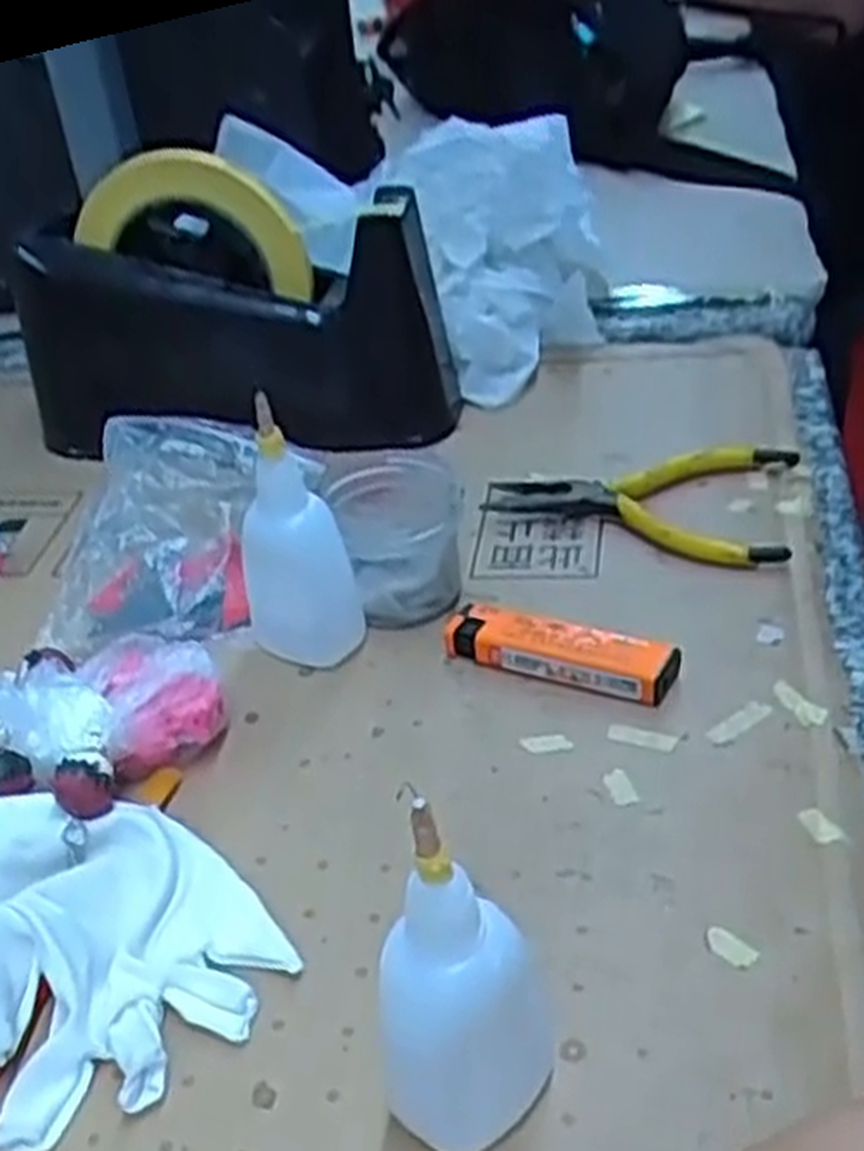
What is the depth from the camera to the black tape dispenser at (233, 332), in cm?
57.3
